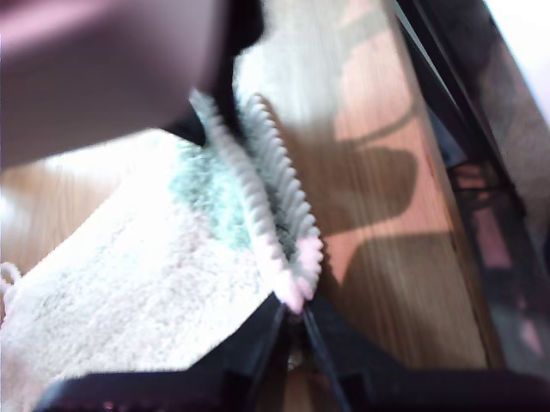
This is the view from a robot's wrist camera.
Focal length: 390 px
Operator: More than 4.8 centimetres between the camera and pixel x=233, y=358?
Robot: yes
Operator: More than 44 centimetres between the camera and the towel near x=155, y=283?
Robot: no
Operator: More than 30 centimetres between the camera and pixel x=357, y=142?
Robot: no
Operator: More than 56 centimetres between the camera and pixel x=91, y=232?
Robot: no
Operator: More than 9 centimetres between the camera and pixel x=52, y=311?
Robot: yes
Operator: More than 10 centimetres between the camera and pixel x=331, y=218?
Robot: yes
